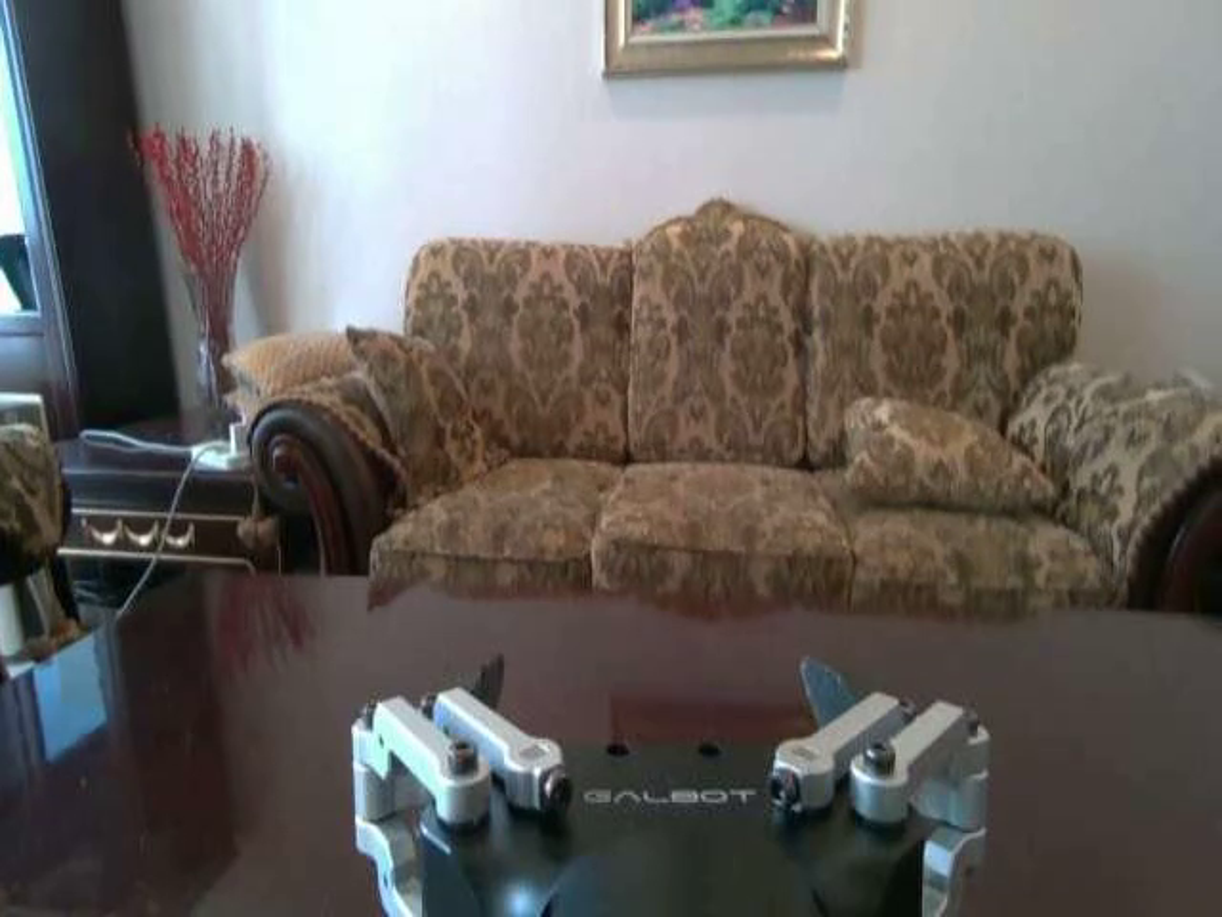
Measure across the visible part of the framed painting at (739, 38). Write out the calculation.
Actual size: about 80.8 cm
Endpoints: (606, 38), (848, 38)
Size in pixels = 848 - 606 = 242 px
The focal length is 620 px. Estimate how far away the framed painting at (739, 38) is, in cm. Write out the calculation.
Distance from the camera = focal length * actual size / size in pixels = 620 * 80.8 / 242 = 207.0 cm
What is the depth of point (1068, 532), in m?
1.349
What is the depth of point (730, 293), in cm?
192.7
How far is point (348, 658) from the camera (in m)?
0.860
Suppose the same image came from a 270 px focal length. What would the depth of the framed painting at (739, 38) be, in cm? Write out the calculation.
Distance from the camera = focal length * actual size / size in pixels = 270 * 80.8 / 242 = 90.1 cm
